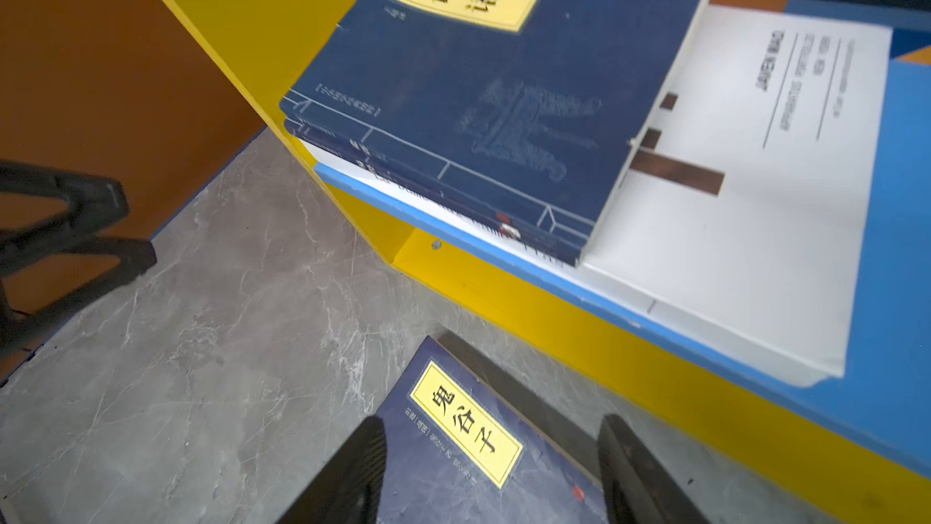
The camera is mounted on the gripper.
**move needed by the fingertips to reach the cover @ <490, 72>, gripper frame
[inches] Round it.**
right by 0 / up by 3 / forward by 5

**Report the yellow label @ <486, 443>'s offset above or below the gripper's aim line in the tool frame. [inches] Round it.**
down by 6

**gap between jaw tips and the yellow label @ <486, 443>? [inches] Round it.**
7

